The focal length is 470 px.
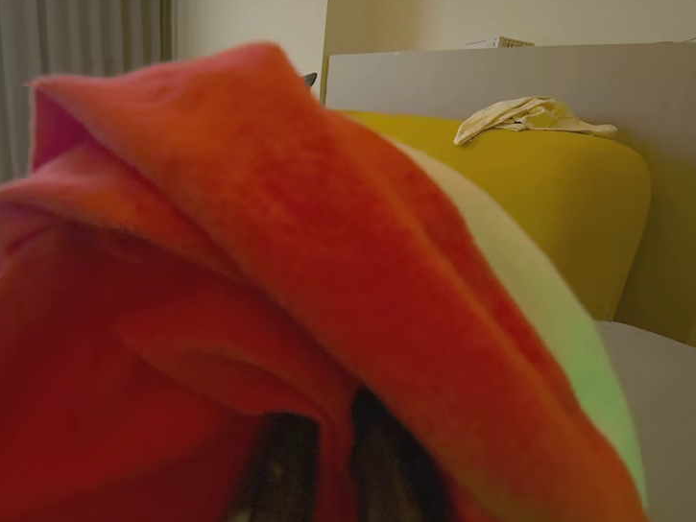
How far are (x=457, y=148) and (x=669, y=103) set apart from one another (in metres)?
0.406

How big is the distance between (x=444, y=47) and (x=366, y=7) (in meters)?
0.414

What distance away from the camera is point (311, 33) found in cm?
186.0

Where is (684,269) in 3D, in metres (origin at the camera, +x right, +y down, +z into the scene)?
(0.644, 0.016, 0.919)

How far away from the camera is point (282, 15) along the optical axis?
1.998m

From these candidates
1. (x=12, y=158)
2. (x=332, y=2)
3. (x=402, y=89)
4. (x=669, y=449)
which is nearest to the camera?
(x=669, y=449)

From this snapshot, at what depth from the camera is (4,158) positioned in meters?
2.629

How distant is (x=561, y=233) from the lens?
78.9 centimetres

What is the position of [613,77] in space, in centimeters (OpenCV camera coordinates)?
(55.5, -38.3, 98.7)

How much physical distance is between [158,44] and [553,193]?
2.905 metres

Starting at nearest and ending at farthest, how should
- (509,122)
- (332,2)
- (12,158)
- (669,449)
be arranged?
1. (669,449)
2. (509,122)
3. (332,2)
4. (12,158)

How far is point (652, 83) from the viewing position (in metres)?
0.934

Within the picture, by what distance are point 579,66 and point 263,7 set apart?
1555 millimetres

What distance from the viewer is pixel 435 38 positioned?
1.708 metres

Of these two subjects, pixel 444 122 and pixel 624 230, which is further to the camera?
pixel 444 122

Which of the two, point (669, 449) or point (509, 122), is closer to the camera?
point (669, 449)

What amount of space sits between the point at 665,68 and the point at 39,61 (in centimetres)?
300.2

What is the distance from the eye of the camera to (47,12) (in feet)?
8.336

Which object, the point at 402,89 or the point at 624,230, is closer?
the point at 624,230

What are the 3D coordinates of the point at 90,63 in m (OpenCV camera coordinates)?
(-1.537, -1.178, 2.737)

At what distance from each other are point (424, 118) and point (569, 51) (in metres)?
0.347

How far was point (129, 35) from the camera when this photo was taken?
2814 millimetres

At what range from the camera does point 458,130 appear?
1039 mm
